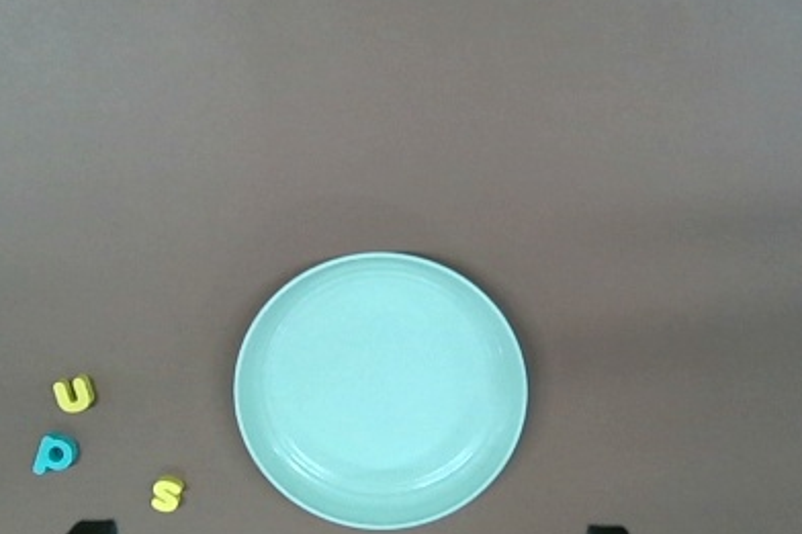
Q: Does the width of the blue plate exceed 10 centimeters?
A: Yes
